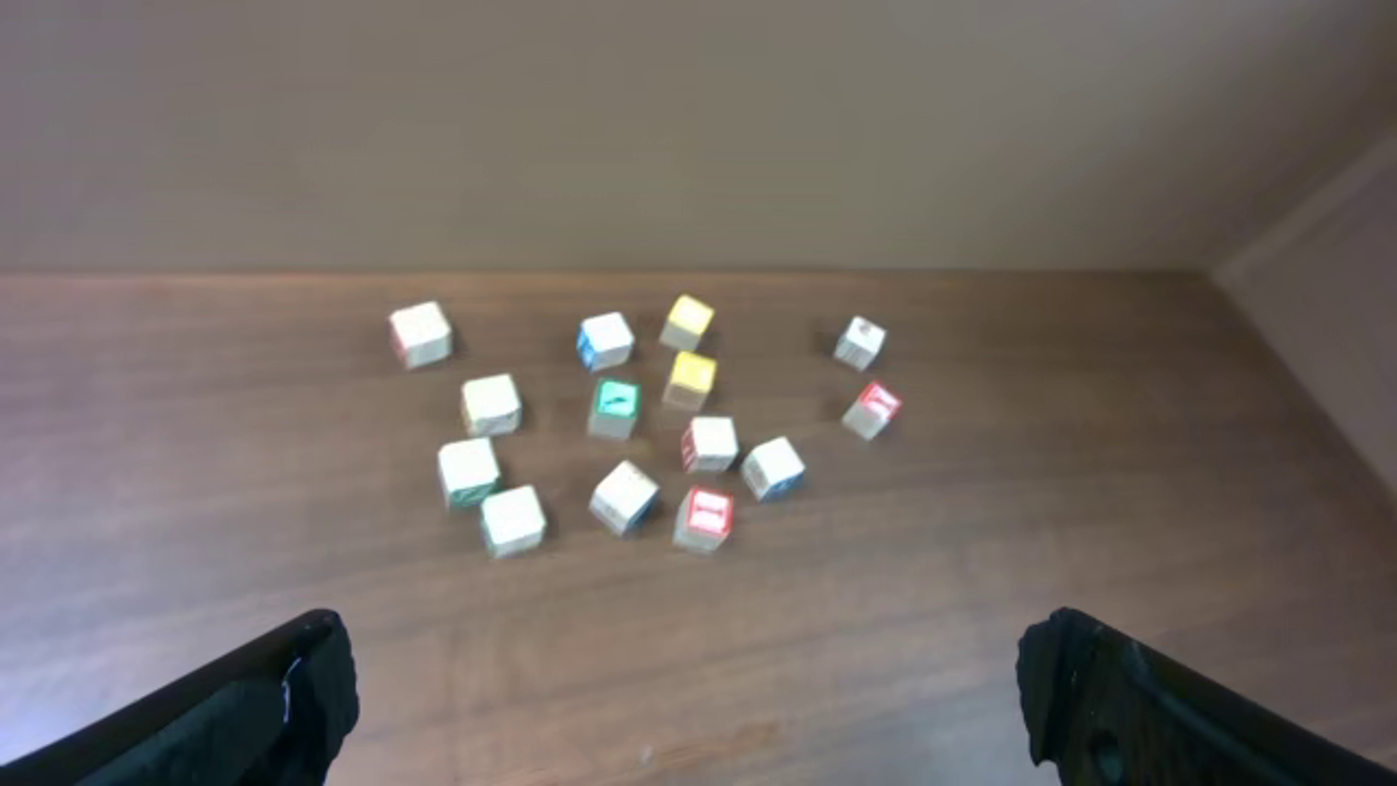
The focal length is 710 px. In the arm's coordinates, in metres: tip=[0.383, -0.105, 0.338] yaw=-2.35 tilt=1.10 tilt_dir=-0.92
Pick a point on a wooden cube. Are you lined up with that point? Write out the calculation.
Wooden cube: pixel (420, 328)
Spot straight below the gripper: below the picture
Error right in the picture ≈ -0.113 m
Error up in the picture ≈ 0.293 m
Picture right, in the arm's axes = (cos(yaw), sin(yaw)) = (cos(-2.35), sin(-2.35)) = (-0.703, -0.711)
Picture up, in the arm's axes = (-sin(yaw), cos(yaw)) = (0.711, -0.703)
Move = error right · picture right + error up · picture up = -0.113 · (-0.703, -0.711) + 0.293 · (0.711, -0.703) = (0.288, -0.126) m
Target = tip + move = (0.383, -0.105) + (0.288, -0.126) = (0.671, -0.231) m
Length of the move = √(0.288² + (-0.126)²) = 0.314 m
Lined up (within 0.02 m)? 0.314 ≥ 0.02, so no
